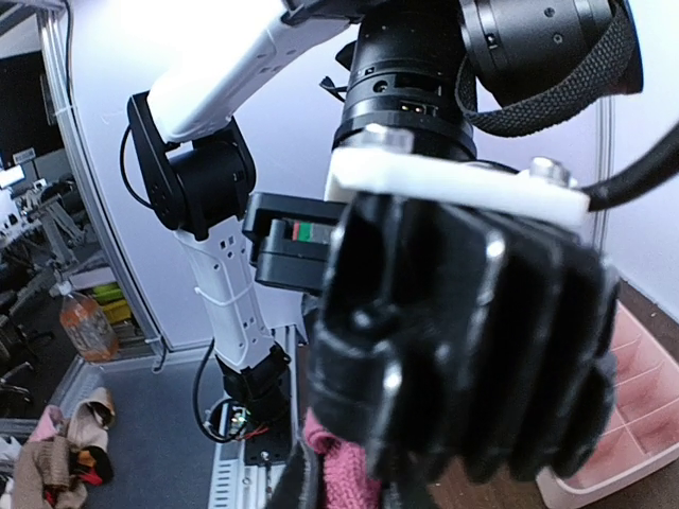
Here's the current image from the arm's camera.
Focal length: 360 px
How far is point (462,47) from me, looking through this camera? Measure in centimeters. It's 12.8 centimeters away.
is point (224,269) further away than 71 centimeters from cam No.
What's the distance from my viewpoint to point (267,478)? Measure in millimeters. Roughly 410 millimeters.
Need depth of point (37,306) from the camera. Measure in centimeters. 273.7 centimeters, roughly.
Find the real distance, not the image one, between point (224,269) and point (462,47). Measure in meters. Just about 0.298 meters.
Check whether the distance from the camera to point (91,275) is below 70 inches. Yes.
